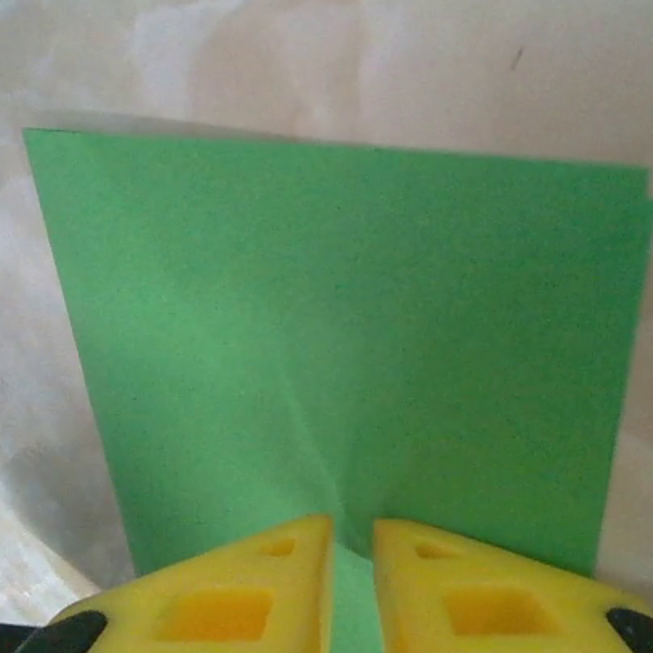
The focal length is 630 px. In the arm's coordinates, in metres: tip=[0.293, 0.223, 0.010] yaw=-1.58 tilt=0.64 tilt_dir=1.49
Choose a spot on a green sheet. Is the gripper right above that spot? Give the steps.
Green sheet: at (358, 334)
Going straight down, the gripper lands at: (368, 543)
Error right in the picture ≈ -0.001 m
Error up in the picture ≈ 0.034 m
Picture right, in the arm's axes = (cos(yaw), sin(yaw)) = (cos(-1.58), sin(-1.58)) = (-0.009, -1.000)
Picture up, in the arm's axes = (-sin(yaw), cos(yaw)) = (1.000, -0.009)
Move = error right · picture right + error up · picture up = -0.001 · (-0.009, -1.000) + 0.034 · (1.000, -0.009) = (0.034, 0.001) m
Goal = tip + move = (0.293, 0.223) + (0.034, 0.001) = (0.327, 0.224) m
Length of the move = √(0.034² + 0.001²) = 0.034 m
Lined up (within 0.02 m)? 0.034 ≥ 0.02, so no
